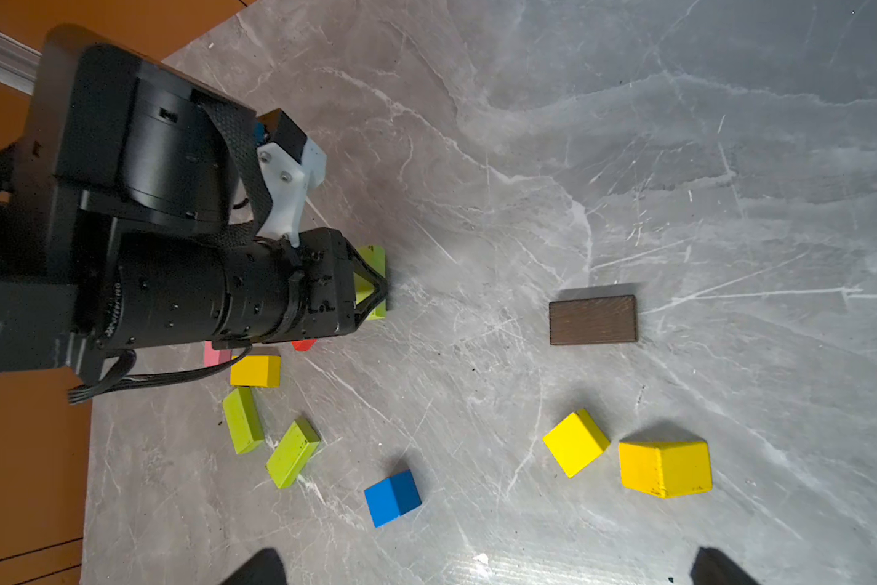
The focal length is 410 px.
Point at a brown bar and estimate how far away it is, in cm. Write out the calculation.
Pixel: (593, 319)
Edge pixels: (550, 323), (636, 318)
Apparent size = √((636 - 550)² + (323 - 318)²) = 86 px
Actual size ≈ 5.9 cm
Depth = focal length · actual size / apparent size = 410 · 5.9 / 86 = 28.1 cm
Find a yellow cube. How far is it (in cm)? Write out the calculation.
Pixel: (576, 442)
Edge pixels: (555, 458), (597, 426)
Apparent size = √((597 - 555)² + (458 - 426)²) = 53 px
Actual size ≈ 3.4 cm
Depth = focal length · actual size / apparent size = 410 · 3.4 / 53 = 26.3 cm
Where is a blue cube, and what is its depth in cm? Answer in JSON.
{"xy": [391, 496], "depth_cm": 33.2}
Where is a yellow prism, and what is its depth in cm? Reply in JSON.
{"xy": [665, 467], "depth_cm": 25.1}
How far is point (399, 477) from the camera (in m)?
0.344
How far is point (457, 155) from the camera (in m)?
0.366
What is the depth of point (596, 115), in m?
0.315
